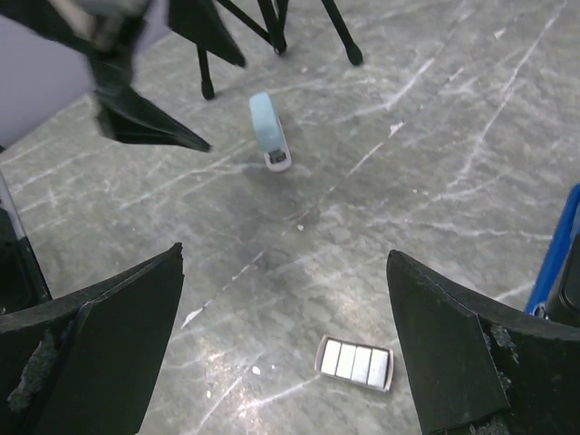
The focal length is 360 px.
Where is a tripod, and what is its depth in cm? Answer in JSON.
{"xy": [273, 31], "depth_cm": 50.1}
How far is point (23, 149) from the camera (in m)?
0.588
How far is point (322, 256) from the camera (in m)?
0.348
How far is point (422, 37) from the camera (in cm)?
47.9
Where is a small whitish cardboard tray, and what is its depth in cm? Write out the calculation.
Location: (357, 353)
Endpoints: (316, 355), (392, 372)
Span in the image = sqrt((392 - 316)^2 + (372 - 355)^2) = 78 px
Physical span ≈ 6.1 cm
Distance = focal length * physical span / span in the image = 360 * 6.1 / 78 = 28.2 cm
